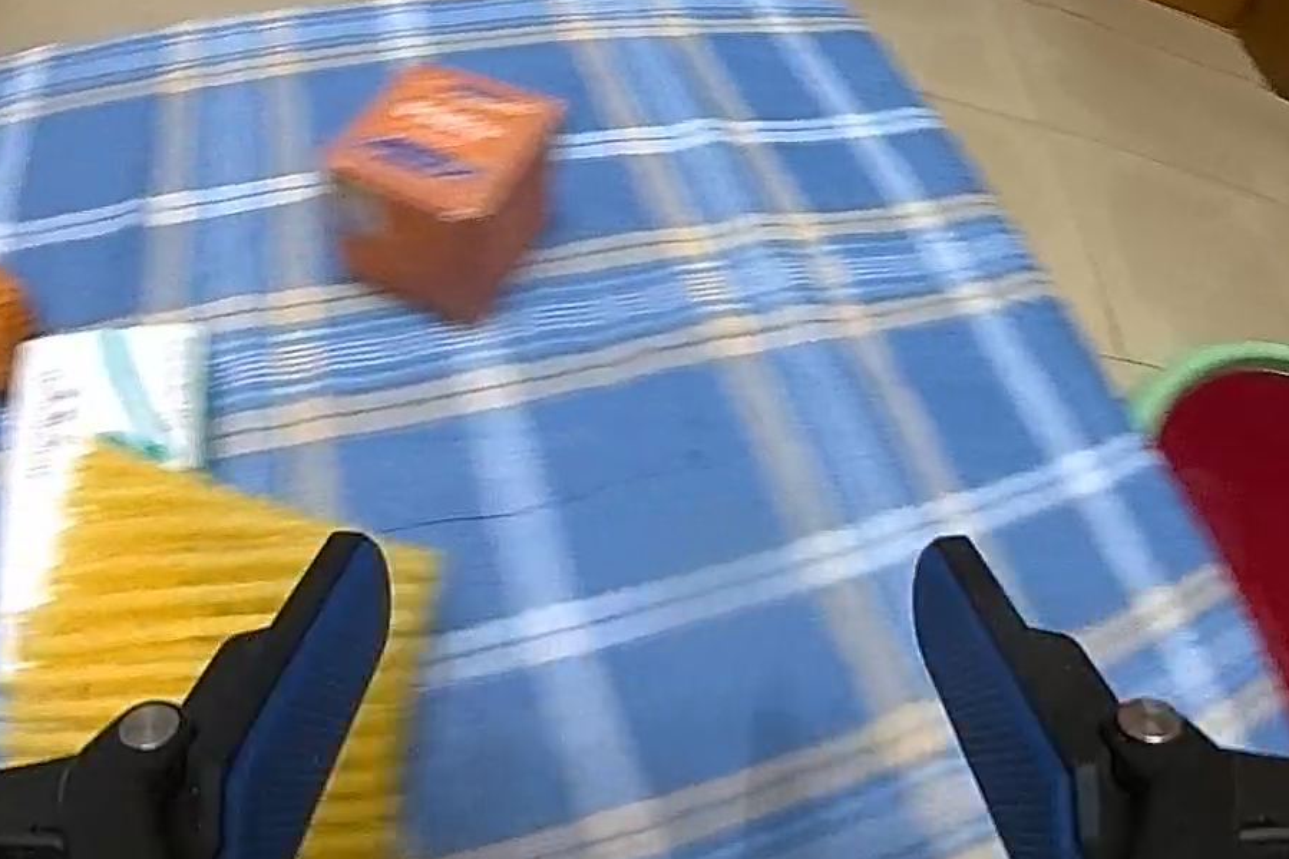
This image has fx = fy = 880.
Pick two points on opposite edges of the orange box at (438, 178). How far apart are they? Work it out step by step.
Real size ≈ 6.1 cm
Endpoints: (390, 291), (482, 78)
Apparent size = √((482 − 390)² + (291 − 78)²) = 232 px
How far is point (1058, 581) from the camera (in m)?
0.21
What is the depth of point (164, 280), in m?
0.22
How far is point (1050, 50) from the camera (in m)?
1.55
